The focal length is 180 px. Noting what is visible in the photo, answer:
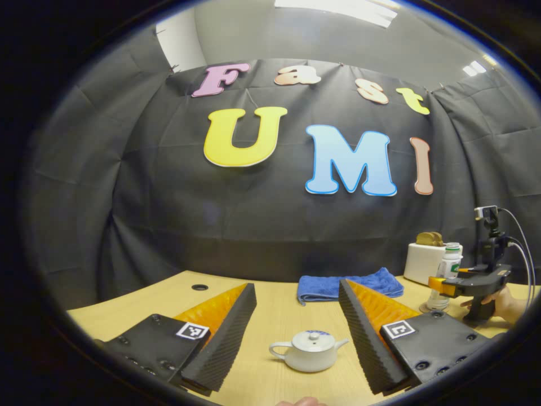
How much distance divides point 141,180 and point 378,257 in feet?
3.531

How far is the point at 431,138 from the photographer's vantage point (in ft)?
2.017

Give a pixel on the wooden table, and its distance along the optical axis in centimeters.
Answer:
[270, 307], 41.9 centimeters

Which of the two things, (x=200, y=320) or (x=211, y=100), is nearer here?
(x=200, y=320)

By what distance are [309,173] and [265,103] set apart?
444 mm

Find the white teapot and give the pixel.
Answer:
[309, 350]

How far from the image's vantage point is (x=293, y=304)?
436mm

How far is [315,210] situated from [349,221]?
13.4cm

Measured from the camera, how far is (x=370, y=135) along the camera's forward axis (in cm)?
63.2

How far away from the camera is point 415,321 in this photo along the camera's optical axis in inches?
1.78

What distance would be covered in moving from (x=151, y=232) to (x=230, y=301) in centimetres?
73.4

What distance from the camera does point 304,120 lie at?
26.48 inches

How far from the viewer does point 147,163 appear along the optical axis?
2.228 feet

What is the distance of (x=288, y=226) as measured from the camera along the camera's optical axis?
61.2 centimetres

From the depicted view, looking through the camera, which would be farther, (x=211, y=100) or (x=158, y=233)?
(x=211, y=100)

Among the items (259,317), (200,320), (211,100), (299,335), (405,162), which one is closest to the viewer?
(200,320)

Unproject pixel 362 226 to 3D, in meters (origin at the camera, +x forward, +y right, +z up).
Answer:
(0.587, 0.333, -0.097)

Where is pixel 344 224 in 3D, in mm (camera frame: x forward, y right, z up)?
(594, 261, -87)

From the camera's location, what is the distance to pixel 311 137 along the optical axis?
0.655m
